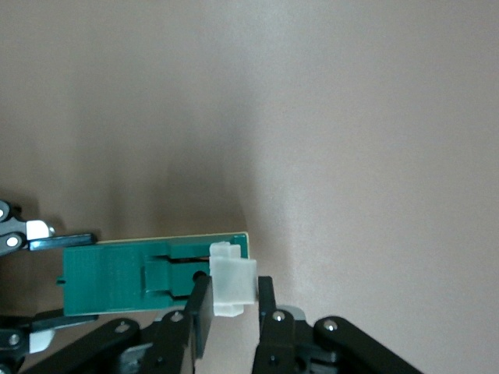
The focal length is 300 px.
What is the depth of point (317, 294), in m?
0.22
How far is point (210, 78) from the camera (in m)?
0.23
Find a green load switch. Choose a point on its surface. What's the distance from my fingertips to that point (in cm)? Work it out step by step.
Where the fingertips would meet: at (231, 297), depth ≈ 16.4 cm
Green load switch: at (137, 274), depth ≈ 18.9 cm
Ahead = object depth - fingertip depth = 18.9 - 16.4 = 2.5 cm
Right of the fingertips ≈ -6.1 cm
Down from the fingertips ≈ -0.5 cm
Total distance = √(ahead² + right² + down²) = √(2.5² + (-6.1)² + (-0.5)²) = 6.6 cm
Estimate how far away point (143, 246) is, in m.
0.19
